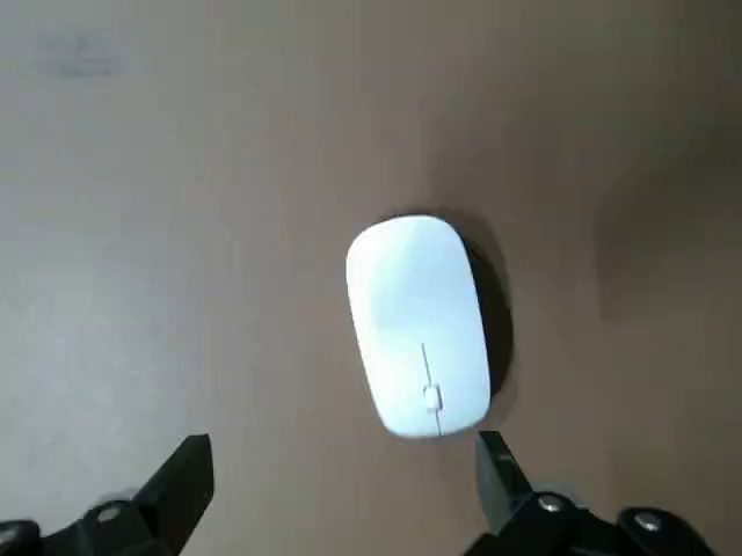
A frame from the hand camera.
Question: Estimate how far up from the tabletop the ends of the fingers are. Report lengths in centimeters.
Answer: 7.9 centimetres

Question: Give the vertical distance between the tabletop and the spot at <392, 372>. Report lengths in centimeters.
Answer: 1.7 centimetres

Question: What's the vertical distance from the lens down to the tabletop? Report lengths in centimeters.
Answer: 22.1 centimetres

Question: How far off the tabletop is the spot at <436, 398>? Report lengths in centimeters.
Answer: 1.7 centimetres

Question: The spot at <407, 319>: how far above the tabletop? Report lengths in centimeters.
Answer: 1.7 centimetres

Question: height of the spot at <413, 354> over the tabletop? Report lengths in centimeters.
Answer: 1.7 centimetres

